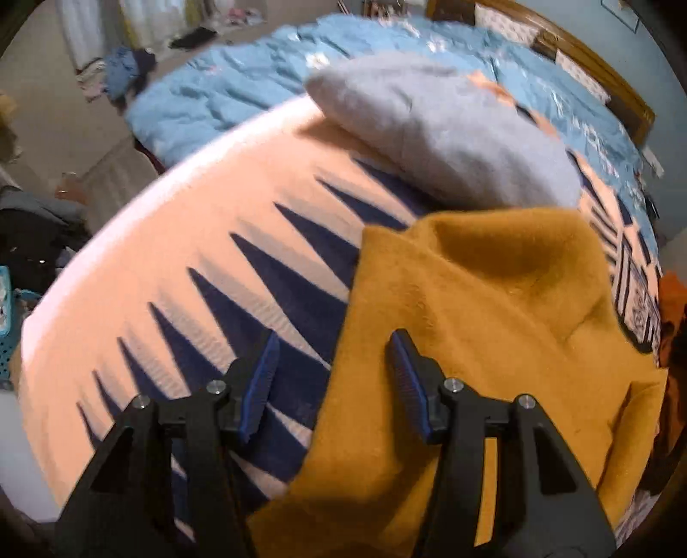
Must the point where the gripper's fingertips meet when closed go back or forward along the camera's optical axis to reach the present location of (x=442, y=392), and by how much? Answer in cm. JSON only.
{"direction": "back", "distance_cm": 5.3}

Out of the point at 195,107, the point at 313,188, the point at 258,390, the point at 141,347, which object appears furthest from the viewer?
the point at 195,107

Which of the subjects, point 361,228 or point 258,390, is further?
point 361,228

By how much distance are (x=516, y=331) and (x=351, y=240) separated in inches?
4.59

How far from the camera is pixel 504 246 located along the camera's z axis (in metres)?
0.131

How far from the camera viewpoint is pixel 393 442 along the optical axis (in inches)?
3.83

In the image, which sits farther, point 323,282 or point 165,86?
point 165,86

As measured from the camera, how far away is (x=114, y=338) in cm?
12.9

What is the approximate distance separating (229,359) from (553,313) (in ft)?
0.651

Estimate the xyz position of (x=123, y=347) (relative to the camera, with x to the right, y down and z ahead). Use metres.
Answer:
(-0.137, 0.051, 0.127)

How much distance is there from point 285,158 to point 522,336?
0.209 m

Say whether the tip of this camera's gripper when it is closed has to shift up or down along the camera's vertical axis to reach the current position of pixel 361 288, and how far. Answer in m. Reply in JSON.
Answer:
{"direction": "up", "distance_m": 0.028}

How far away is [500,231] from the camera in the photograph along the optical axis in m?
0.128

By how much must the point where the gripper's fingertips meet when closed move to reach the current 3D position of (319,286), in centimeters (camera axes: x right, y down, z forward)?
(-0.9, -2.7, 2.1)

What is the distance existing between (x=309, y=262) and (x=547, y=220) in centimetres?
15.0

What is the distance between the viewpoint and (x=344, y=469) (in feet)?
0.301

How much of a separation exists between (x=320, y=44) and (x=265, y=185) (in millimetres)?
680

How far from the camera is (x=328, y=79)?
6.76 inches

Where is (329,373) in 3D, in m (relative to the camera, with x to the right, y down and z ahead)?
(-0.002, 0.053, 0.131)

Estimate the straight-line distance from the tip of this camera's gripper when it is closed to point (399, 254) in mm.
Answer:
57

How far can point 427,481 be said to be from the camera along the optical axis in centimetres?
8.7

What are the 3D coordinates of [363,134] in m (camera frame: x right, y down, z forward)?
(0.024, -0.110, 0.192)

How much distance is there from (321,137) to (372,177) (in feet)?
0.206

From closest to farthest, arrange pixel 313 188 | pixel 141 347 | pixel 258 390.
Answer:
pixel 258 390, pixel 141 347, pixel 313 188

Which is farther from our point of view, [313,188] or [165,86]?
[165,86]

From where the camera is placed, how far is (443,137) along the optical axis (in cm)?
14.8

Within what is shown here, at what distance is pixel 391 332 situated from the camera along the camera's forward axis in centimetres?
12.4
